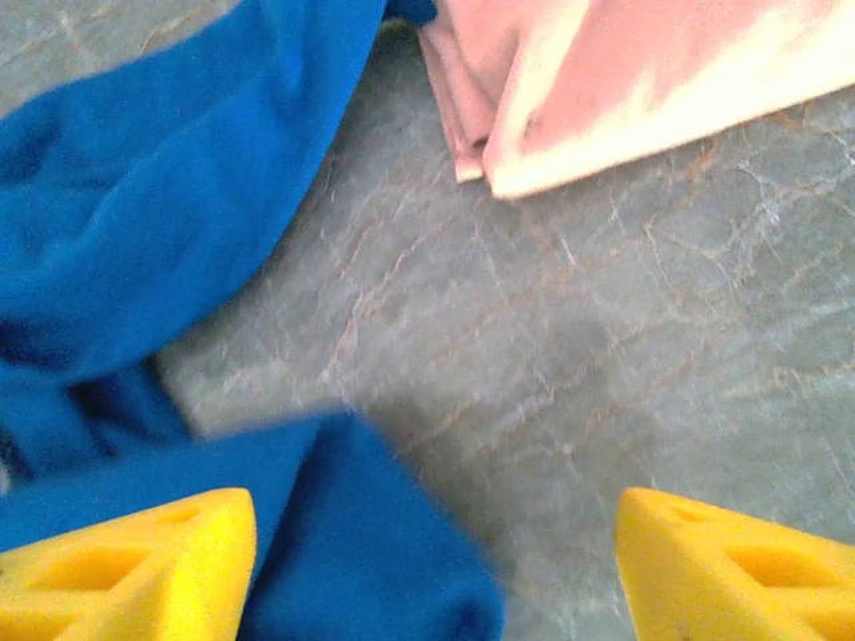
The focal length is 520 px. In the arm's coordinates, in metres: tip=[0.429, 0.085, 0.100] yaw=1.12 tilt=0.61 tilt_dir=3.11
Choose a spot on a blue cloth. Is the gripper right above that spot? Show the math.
Blue cloth: pixel (155, 174)
Spot straight below the gripper: (501, 446)
Gap right in the picture: about -0.109 m
Gap up in the picture: about 0.090 m
Picture right, in the arm's axes = (cos(yaw), sin(yaw)) = (cos(1.12), sin(1.12)) = (0.436, 0.900)
Picture up, in the arm's axes = (-sin(yaw), cos(yaw)) = (-0.900, 0.436)
Move = gap right * picture right + gap up * picture up = -0.109 * (0.436, 0.900) + 0.090 * (-0.900, 0.436) = (-0.129, -0.059) m
New position = tip + move = (0.429, 0.085) + (-0.129, -0.059) = (0.300, 0.026) m
Distance to move = sqrt((-0.129)^2 + (-0.059)^2) = 0.142 m
Lined up (within 0.02 m)? 0.142 >= 0.02, so no
